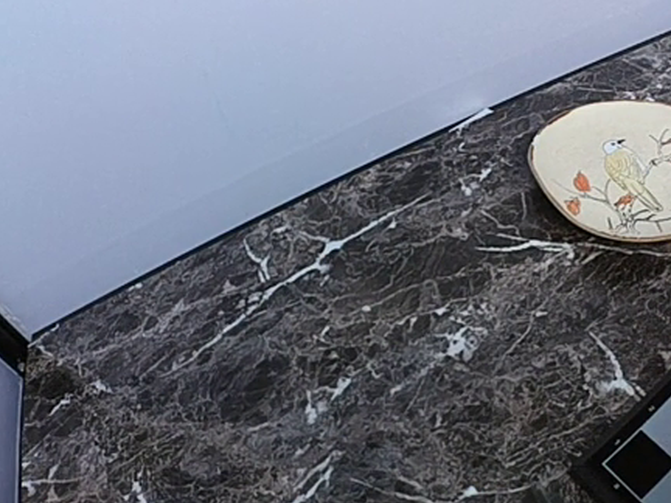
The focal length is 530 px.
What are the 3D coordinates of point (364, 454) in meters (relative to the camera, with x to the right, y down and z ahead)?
(0.018, 0.134, 0.337)

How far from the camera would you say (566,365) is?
1.093 ft

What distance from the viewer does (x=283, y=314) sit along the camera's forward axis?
44.7 centimetres

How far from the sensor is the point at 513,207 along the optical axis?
0.452 metres

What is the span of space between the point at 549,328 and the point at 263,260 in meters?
0.269

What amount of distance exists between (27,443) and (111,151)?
11.54 inches

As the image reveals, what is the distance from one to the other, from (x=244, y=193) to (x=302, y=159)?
71mm

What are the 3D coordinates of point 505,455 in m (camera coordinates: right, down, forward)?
(0.105, 0.128, 0.305)

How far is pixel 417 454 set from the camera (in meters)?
0.326

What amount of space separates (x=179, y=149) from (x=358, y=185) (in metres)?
0.183

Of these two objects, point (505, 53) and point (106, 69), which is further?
point (505, 53)

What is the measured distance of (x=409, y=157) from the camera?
54.5 cm

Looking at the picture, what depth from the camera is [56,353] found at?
1.653 ft

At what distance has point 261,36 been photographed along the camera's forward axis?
1.531 feet

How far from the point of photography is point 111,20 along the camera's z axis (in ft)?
1.347
